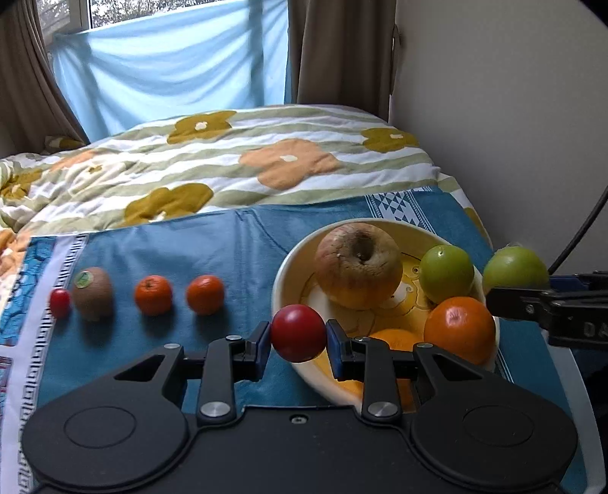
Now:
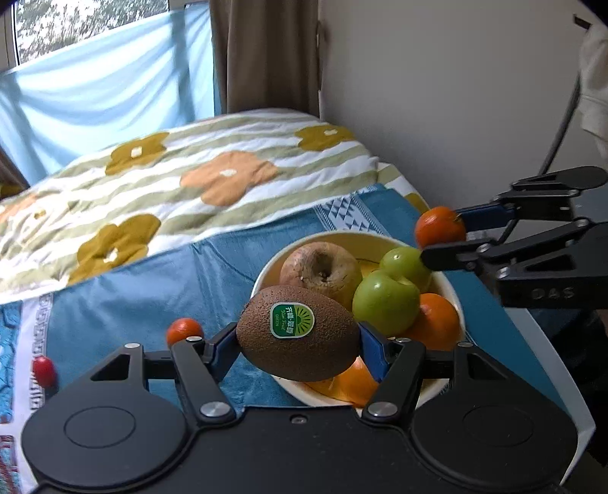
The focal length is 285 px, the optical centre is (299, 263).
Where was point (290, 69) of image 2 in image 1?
[363, 69]
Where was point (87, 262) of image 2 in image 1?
[133, 219]
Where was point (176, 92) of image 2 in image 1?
[248, 76]
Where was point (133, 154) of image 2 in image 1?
[197, 127]
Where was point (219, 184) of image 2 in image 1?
[278, 168]
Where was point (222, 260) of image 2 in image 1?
[262, 229]
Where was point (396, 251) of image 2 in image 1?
[441, 248]
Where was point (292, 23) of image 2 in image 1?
[369, 24]
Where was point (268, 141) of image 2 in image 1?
[333, 135]
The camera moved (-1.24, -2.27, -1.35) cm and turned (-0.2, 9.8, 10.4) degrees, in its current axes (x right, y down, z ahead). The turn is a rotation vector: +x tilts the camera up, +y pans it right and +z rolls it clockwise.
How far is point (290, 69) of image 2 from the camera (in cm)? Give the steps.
Match in image 1: (363, 69)
Lens distortion: too large to triangulate
Depth by eye ≈ 120.1 cm
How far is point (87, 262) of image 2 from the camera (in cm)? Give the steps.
Match in image 1: (133, 219)
Lens distortion: too large to triangulate
Depth by eye ≈ 57.6 cm
